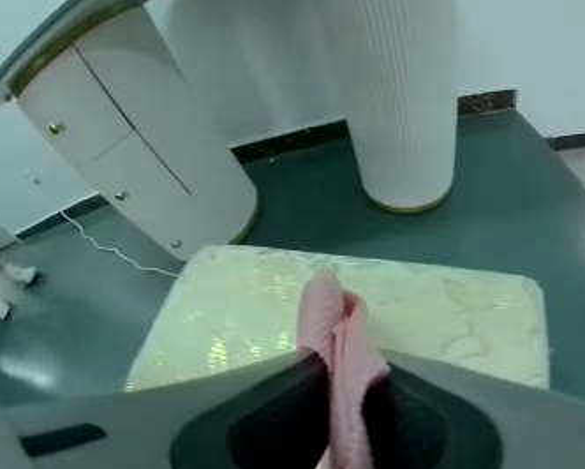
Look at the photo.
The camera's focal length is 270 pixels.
* **the point at column 570, row 171 z-depth:** 565 millimetres
* **farthest of the point at column 555, row 126 and the white ribbed column located at column 397, row 37:** the point at column 555, row 126
* **depth to the point at column 120, row 221:** 1362 millimetres
* **the point at column 527, row 48 distance from lens:** 613 millimetres
